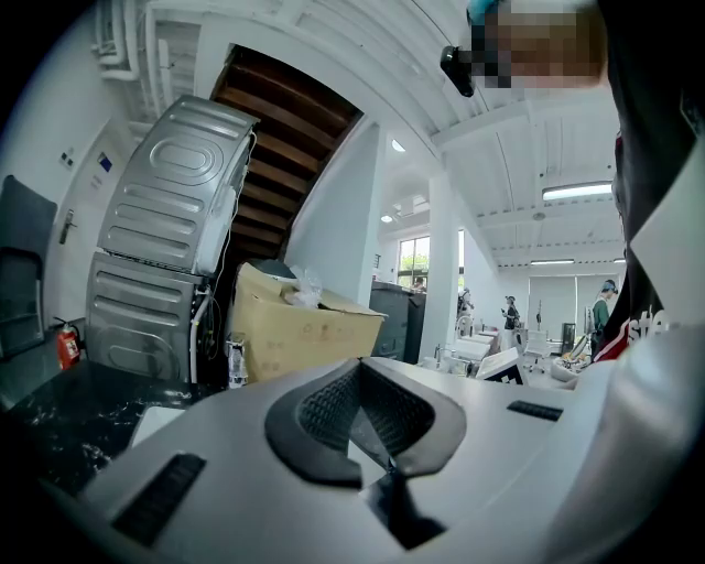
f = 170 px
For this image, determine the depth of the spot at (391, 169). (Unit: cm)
233 centimeters
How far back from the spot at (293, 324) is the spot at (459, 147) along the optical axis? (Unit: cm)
78 centimeters
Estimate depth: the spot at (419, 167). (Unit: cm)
158 centimeters
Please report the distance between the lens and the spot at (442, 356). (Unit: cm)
102 centimeters
